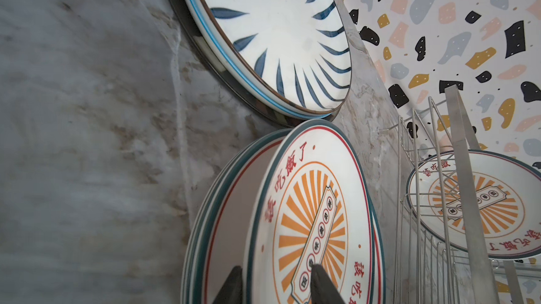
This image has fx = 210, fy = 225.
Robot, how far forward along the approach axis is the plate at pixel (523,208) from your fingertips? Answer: 0.171 m
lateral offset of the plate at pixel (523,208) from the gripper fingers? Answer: 0.354 m right
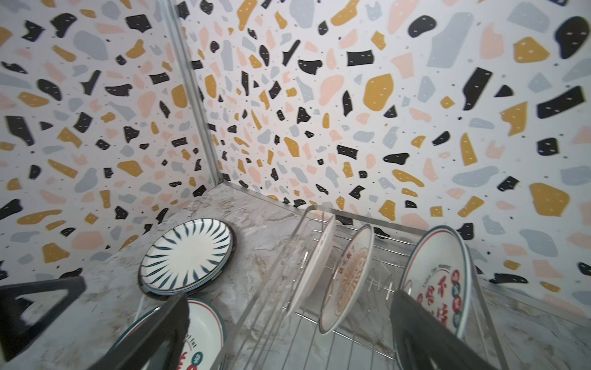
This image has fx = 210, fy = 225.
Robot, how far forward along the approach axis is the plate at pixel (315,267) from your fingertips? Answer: 0.146 m
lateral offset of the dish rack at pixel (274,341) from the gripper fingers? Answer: 0.027 m left
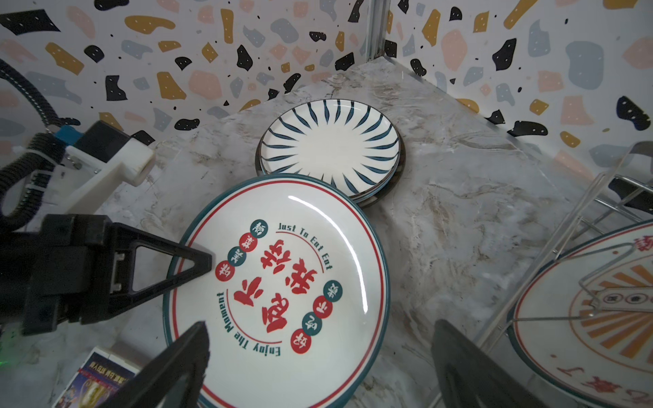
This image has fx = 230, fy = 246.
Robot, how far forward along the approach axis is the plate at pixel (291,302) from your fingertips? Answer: 0.094 m
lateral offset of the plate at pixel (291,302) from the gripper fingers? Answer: 0.027 m left
